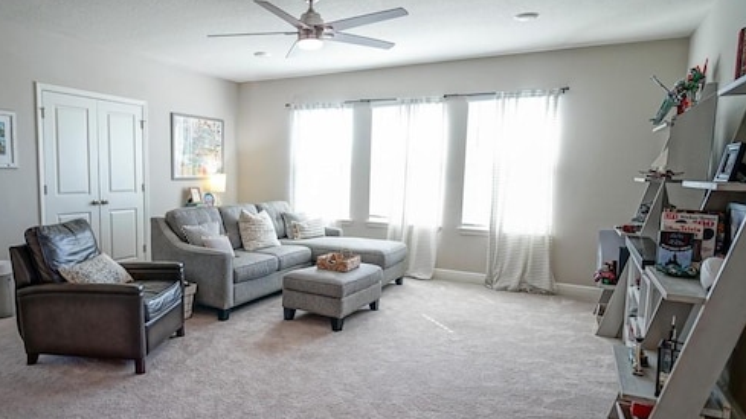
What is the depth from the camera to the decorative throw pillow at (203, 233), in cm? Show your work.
Edges: (184, 236), (219, 233)
Real size parallel to the image plane ~ 33.2 cm
Size in the image = sqrt((219 - 184)**2 + (236 - 233)**2) = 35 px
Focal length ~ 470 px
Distance from the camera = focal length * real size / size in the image = 470 * 33.2 / 35 = 445.8 cm
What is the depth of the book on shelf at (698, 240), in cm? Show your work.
Edges: (657, 239), (716, 238)
Real size parallel to the image plane ~ 27.9 cm
Size in the image = sqrt((716 - 657)**2 + (239 - 238)**2) = 59 px
Distance from the camera = focal length * real size / size in the image = 470 * 27.9 / 59 = 222.3 cm
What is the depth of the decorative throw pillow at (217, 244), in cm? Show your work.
Edges: (201, 239), (232, 246)
Real size parallel to the image plane ~ 29.3 cm
Size in the image = sqrt((232 - 201)**2 + (246 - 239)**2) = 32 px
Distance from the camera = focal length * real size / size in the image = 470 * 29.3 / 32 = 430.3 cm
